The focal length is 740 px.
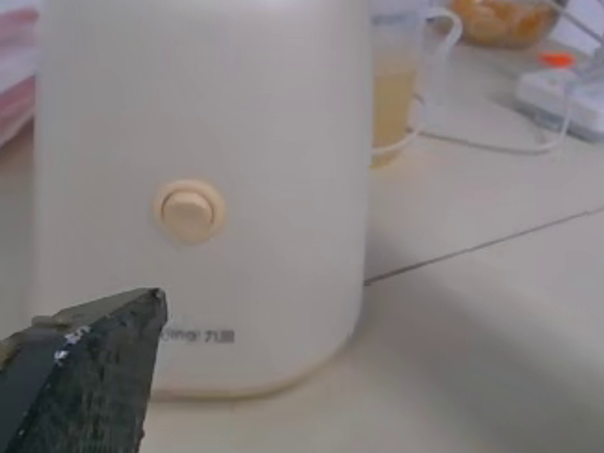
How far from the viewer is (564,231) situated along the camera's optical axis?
42.5 centimetres

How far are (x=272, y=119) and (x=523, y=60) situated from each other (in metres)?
0.555

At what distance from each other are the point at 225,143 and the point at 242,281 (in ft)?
0.162

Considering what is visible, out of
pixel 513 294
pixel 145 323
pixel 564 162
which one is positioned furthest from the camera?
pixel 564 162

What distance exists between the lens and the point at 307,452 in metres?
0.255

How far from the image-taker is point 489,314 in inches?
13.40

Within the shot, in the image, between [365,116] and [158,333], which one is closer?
[158,333]

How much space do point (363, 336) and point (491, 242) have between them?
0.126 meters

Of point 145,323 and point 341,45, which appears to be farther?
point 341,45

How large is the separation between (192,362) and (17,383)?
0.200 metres

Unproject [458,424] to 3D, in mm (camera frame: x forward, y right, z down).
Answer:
(273, 60, 75)

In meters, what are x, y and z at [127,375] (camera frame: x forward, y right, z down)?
(0.089, -0.021, 0.018)

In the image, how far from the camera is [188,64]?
0.223 m

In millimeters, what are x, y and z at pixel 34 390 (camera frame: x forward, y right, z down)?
(67, -24, 15)

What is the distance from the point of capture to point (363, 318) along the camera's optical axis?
32.9cm

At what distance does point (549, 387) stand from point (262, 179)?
0.502 ft

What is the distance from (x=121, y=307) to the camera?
0.090 m

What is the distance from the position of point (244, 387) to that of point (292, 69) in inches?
4.67

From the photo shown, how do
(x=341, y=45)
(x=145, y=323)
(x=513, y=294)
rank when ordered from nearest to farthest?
(x=145, y=323)
(x=341, y=45)
(x=513, y=294)

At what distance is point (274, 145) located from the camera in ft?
0.771

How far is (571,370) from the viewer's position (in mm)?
308

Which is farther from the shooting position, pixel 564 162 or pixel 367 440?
pixel 564 162

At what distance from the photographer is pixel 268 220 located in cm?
24.5
